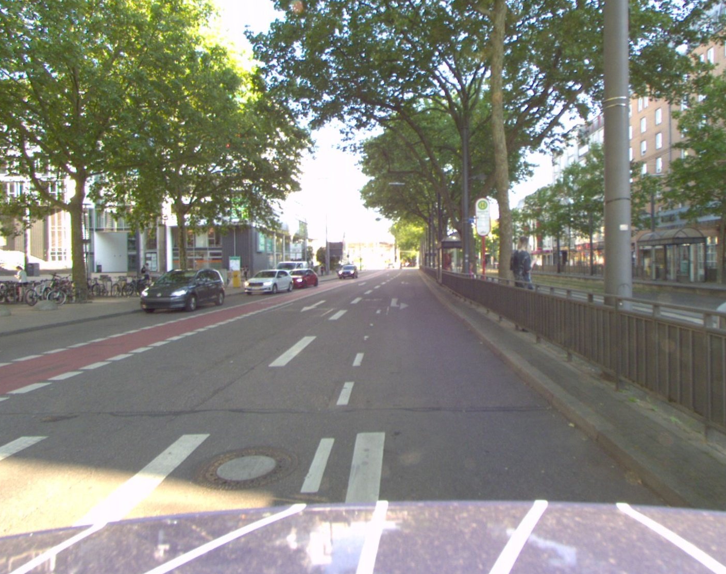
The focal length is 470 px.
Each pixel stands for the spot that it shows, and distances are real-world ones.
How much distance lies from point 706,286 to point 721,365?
958 inches

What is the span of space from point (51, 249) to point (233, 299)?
51.9 metres

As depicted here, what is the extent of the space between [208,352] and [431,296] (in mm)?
14257

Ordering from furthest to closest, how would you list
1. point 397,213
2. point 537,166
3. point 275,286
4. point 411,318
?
point 397,213 > point 537,166 > point 275,286 > point 411,318

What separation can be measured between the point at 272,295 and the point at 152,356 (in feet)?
58.0

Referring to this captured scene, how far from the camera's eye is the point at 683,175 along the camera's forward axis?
74.9 ft

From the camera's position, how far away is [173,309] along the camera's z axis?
17.0 m

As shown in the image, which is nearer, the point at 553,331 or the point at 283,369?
the point at 553,331

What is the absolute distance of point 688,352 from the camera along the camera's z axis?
11.6 feet

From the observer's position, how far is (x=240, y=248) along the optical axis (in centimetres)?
5990

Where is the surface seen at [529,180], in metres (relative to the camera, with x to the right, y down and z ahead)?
(15.38, -9.81, 42.15)

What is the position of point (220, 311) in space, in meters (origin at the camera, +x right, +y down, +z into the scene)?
(-5.44, 0.93, 18.34)

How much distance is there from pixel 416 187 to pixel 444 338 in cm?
4310

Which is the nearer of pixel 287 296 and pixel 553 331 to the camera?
pixel 553 331

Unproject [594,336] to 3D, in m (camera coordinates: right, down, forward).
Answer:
(2.65, 0.56, 5.26)

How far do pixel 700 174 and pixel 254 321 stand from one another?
22.5 m

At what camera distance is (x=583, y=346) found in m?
5.63

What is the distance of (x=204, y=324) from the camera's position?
46.6 feet

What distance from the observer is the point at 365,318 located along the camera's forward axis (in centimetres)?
1445

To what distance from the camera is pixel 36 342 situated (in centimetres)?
1167

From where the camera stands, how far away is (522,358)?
727 cm

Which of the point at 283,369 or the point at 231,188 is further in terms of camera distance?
the point at 231,188

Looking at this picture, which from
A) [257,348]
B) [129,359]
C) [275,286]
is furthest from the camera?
[275,286]
